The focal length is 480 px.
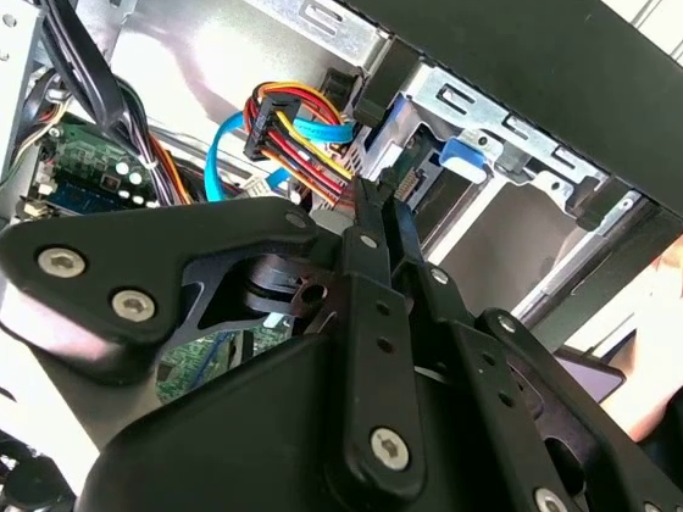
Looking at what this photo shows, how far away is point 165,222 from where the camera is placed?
8.9 cm

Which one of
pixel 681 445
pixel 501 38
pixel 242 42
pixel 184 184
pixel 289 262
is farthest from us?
pixel 681 445

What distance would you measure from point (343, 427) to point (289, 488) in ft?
0.033

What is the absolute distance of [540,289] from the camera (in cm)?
19.7

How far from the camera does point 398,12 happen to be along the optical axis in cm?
12.8

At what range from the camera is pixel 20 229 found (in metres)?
0.071

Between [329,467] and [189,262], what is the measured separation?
0.136ft

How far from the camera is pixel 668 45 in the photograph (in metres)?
0.313

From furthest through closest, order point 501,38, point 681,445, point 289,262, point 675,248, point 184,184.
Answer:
point 681,445 > point 675,248 > point 184,184 > point 501,38 > point 289,262

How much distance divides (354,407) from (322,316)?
3.6cm

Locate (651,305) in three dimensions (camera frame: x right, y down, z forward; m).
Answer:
(0.267, 0.042, 0.414)

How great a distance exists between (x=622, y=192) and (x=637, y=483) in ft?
0.382

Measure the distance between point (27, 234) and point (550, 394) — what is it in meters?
0.101

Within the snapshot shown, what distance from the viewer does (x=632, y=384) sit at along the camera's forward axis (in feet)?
1.624

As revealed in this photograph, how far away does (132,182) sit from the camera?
12.11 inches

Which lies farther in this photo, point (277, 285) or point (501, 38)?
point (501, 38)

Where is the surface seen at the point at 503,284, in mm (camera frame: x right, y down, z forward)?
(81, 14, 243)

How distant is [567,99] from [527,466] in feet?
0.378

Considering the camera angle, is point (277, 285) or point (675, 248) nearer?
point (277, 285)

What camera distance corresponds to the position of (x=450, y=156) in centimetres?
16.4

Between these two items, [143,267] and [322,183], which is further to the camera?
[322,183]

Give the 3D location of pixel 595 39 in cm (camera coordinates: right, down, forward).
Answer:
(7.2, -6.2, 13.5)

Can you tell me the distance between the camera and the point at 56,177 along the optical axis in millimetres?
305
